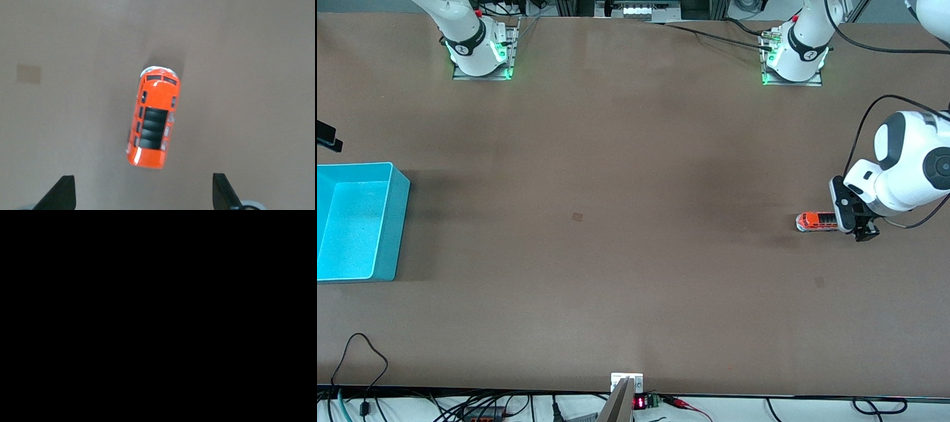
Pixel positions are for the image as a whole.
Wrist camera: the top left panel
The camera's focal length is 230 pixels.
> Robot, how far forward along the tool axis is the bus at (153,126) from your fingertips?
about 10.8 cm
